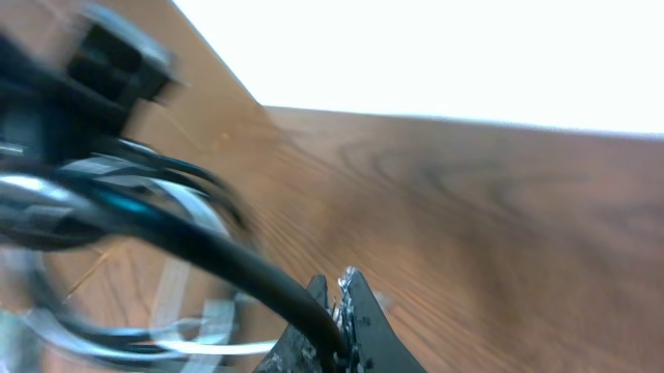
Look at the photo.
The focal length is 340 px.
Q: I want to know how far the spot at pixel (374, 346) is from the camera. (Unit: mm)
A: About 62 mm.
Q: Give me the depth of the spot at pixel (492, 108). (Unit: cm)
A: About 43.7 cm.
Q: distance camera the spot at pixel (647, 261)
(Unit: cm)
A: About 26.6 cm.
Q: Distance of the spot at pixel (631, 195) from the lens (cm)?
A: About 30.4 cm.
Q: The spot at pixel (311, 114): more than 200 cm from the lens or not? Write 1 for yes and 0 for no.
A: 0
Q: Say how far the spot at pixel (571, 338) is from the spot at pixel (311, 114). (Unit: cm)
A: About 64.1 cm.
